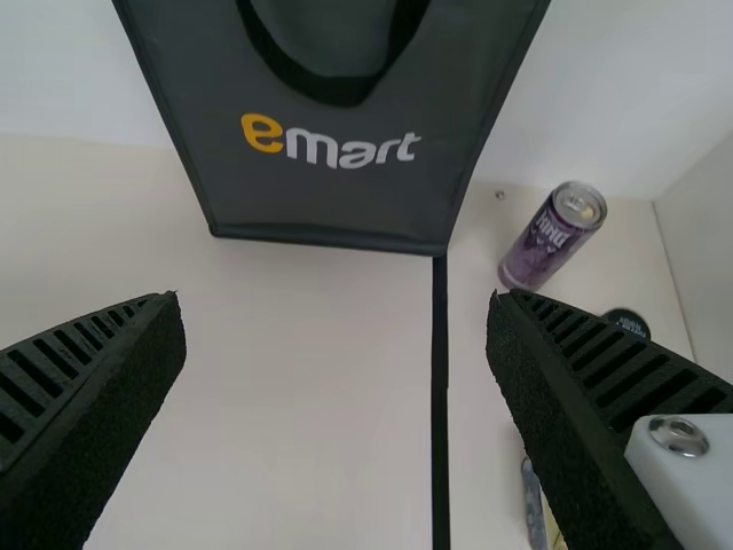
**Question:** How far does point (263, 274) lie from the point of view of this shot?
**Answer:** 21.1 inches.

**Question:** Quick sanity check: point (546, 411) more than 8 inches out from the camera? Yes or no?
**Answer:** No.

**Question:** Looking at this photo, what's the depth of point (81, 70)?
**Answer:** 19.8 inches.

